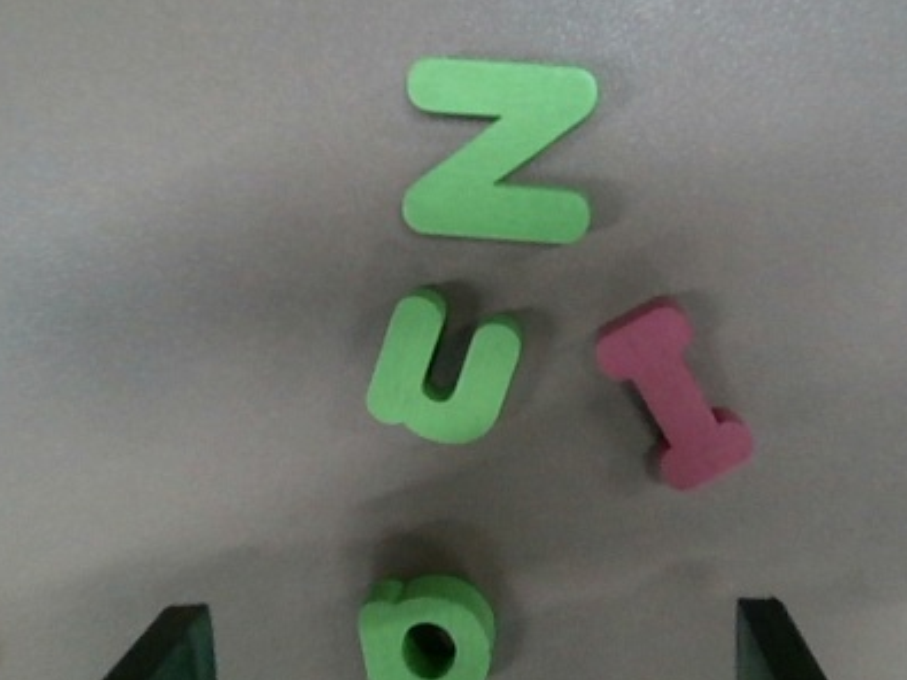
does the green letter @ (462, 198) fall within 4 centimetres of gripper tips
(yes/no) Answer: No
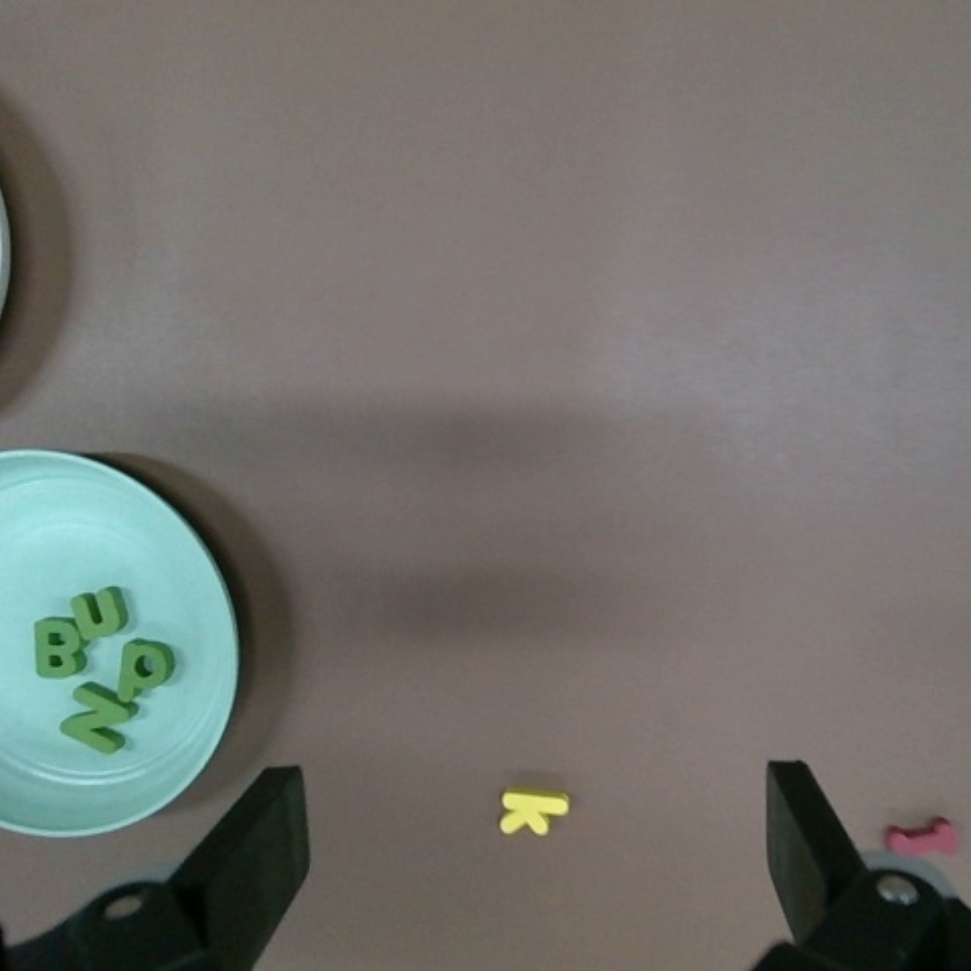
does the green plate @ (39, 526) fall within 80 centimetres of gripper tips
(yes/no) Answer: Yes
